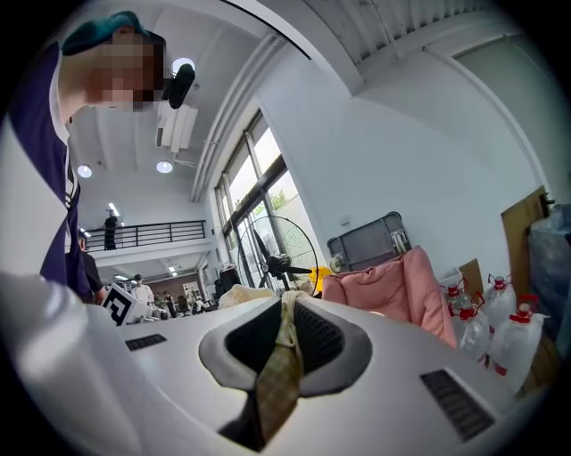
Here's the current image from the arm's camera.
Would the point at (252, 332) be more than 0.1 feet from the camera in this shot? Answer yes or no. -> Yes.
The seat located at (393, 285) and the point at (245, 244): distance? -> Approximately 11.1 feet.
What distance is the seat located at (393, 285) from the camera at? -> Approximately 1.9 feet.
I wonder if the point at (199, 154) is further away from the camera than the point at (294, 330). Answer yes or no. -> Yes.
